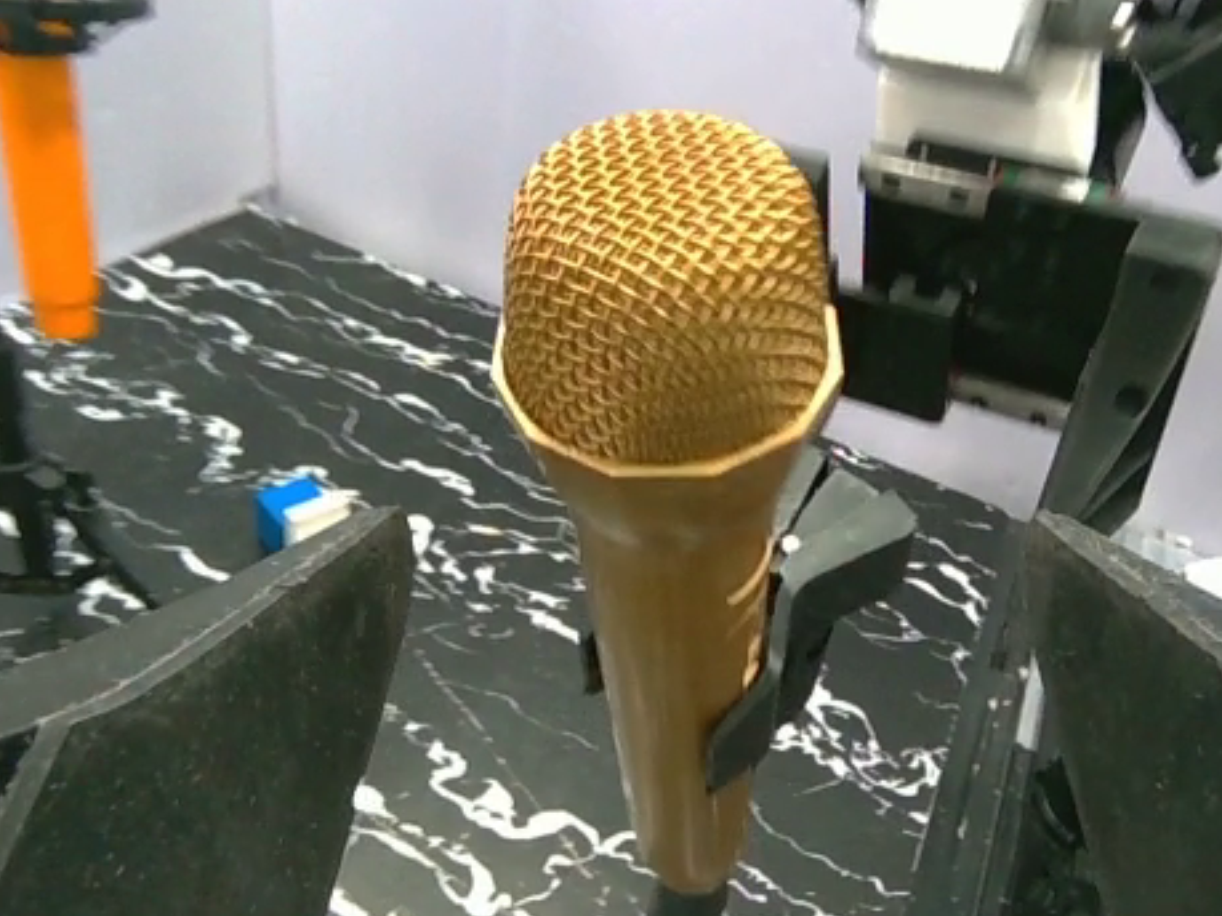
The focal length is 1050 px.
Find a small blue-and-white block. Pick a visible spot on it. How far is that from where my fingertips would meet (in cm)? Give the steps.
Where the fingertips would meet: at (715, 538), depth ≈ 14.9 cm
Small blue-and-white block: at (296, 509), depth ≈ 57.2 cm
Forward = object depth - fingertip depth = 57.2 - 14.9 = 42.3 cm
Right of the fingertips ≈ -23.6 cm
Down from the fingertips ≈ 3.6 cm
Total distance = sqrt(forward^2 + right^2 + down^2) = sqrt(42.3^2 + (-23.6)^2 + 3.6^2) = 48.6 cm
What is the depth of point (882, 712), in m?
0.601
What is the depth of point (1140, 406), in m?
0.272
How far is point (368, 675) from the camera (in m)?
0.134
